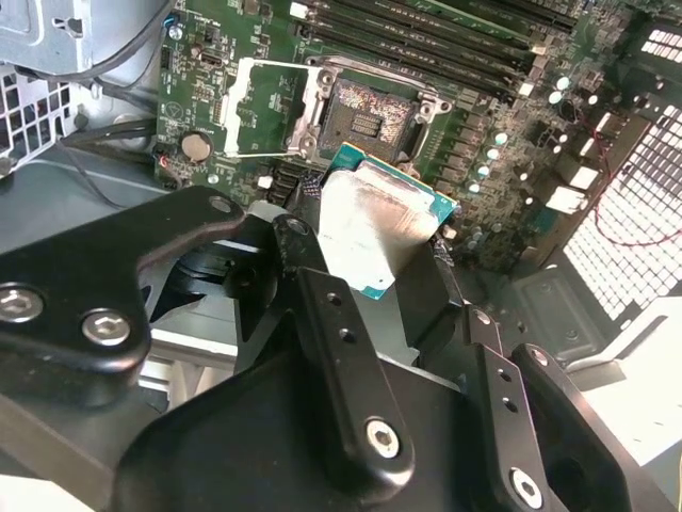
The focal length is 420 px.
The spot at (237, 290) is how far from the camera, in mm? approximately 111 mm
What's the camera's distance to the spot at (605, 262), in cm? approximately 27 cm
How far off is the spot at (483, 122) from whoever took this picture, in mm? approximately 294 mm
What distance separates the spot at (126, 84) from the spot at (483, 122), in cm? approximately 25 cm
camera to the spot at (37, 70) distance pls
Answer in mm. approximately 207 mm
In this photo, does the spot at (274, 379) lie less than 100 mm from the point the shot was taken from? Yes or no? yes
